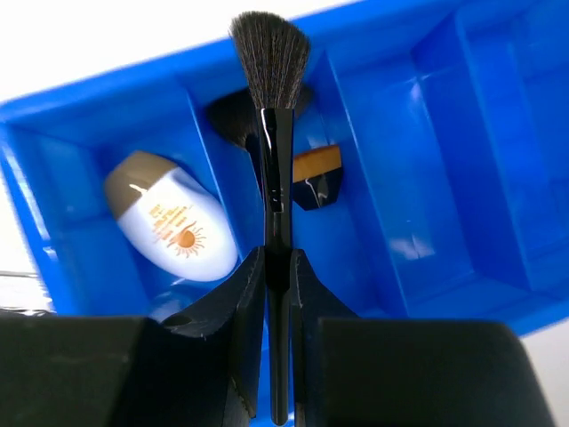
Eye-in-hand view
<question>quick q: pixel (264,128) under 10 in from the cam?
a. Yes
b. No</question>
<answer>a.</answer>
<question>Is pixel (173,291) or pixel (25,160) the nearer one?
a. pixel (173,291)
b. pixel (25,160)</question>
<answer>b.</answer>
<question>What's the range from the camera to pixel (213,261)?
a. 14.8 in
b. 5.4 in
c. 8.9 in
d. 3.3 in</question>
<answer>c.</answer>
